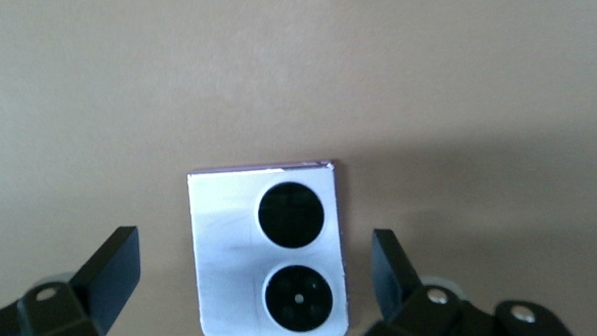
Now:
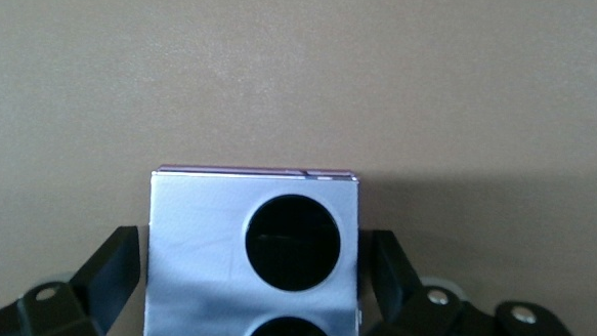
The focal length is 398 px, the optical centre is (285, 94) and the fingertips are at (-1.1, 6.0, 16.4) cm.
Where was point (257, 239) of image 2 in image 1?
[266, 214]
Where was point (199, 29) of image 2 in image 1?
[201, 59]
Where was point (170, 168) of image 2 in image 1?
[200, 171]
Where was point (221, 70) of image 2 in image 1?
[226, 90]
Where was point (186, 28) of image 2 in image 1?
[188, 58]
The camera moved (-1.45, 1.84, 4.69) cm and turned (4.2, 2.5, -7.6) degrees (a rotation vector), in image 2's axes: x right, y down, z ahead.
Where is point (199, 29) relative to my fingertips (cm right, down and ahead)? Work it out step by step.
In image 1: (201, 59)
Lens distortion: small
Without the rotation = (201, 59) rotated by (-4.2, -2.5, 7.6) degrees = (187, 76)
Shift in y = 76 - 29 = 47 px
Pixels from centre = 76 - 94 = -18 px
Depth = (focal length * move down - pixels from centre * move ahead) / shift = (398 * 1.84 - (-18) * 4.69) / 47 = (732.32 - (-84.42)) / 47 = 816.74 / 47 = 17.4 cm
Right of the camera = (x - centre x) * depth / focal length = (199 - 285) * 17.4 / 398 = -3.8 cm
Down from the camera = (y - centre y) * depth / focal length = (29 - 94) * 17.4 / 398 = -2.8 cm
Offset = (right, down, depth) - fingertips = (-3.8, -2.8, 17.4) - (-1.1, 6.0, 16.4) = (-2.7, -8.8, 1.0) cm
Between the fingers? no
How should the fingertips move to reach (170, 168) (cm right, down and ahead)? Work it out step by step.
In image 1: (200, 171)
Lens distortion: small
Without the rotation = (200, 171) rotated by (-4.2, -2.5, 7.6) degrees = (168, 189)
Shift in y = 189 - 168 = 21 px
Pixels from centre = 189 - 94 = 95 px
Depth = (focal length * move down - pixels from centre * move ahead) / shift = (398 * 1.84 - 95 * 4.69) / 21 = (732.32 - 445.55) / 21 = 286.77 / 21 = 13.7 cm
Right of the camera = (x - centre x) * depth / focal length = (170 - 285) * 13.7 / 398 = -4.0 cm
Down from the camera = (y - centre y) * depth / focal length = (168 - 94) * 13.7 / 398 = 2.5 cm
Offset = (right, down, depth) - fingertips = (-4.0, 2.5, 13.7) - (-1.1, 6.0, 16.4) = (-2.9, -3.5, -2.7) cm
Between the fingers? no
